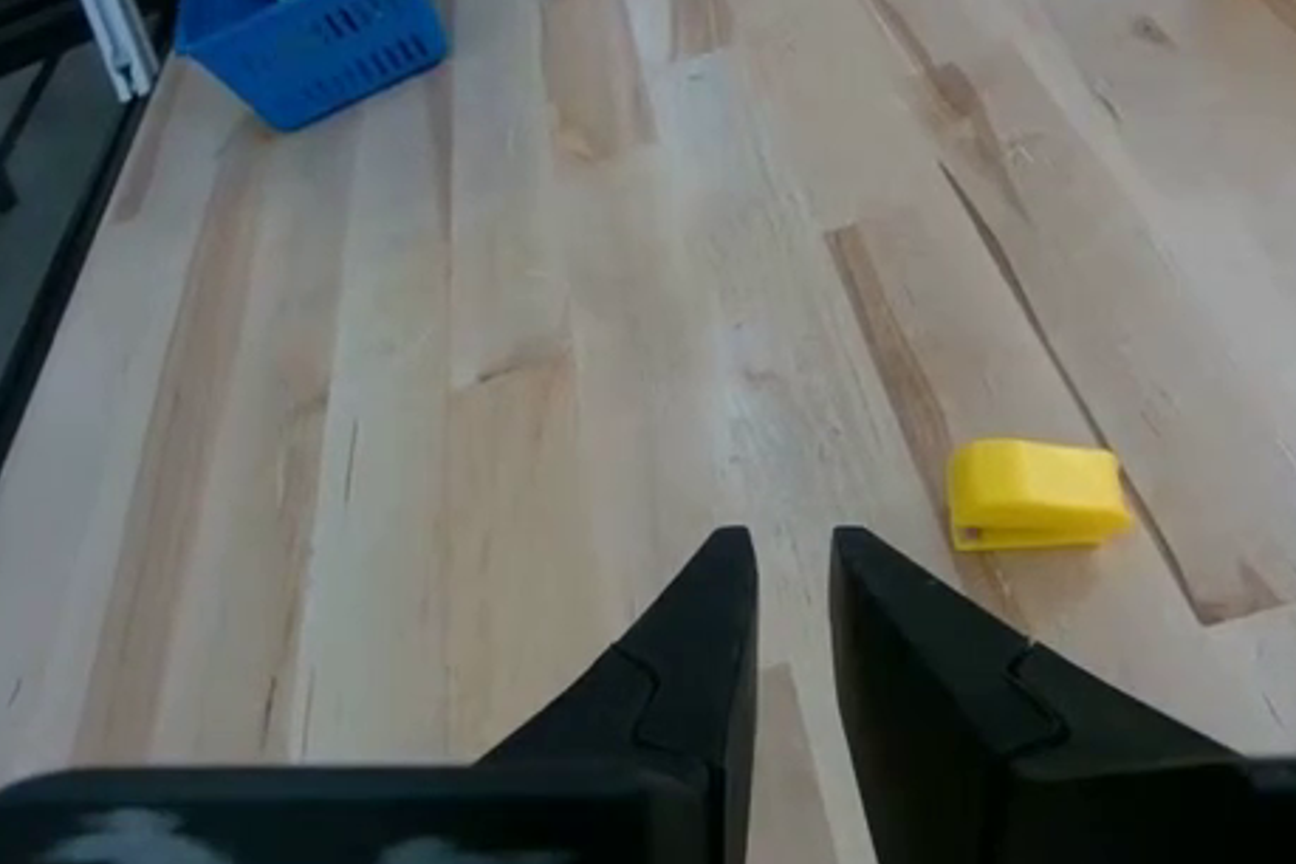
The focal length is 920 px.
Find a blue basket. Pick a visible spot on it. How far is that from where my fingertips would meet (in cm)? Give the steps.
Where the fingertips would meet: at (814, 579), depth ~ 10.9 cm
Blue basket: at (312, 49), depth ~ 40.4 cm
Ahead = object depth - fingertip depth = 40.4 - 10.9 = 29.5 cm
Right of the fingertips ~ -19.4 cm
Down from the fingertips ~ -18.4 cm
Total distance = sqrt(ahead**2 + right**2 + down**2) = sqrt(29.5**2 + (-19.4)**2 + (-18.4)**2) = 39.8 cm
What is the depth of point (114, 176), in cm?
46.3
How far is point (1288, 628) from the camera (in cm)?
18.8
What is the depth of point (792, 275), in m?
0.288
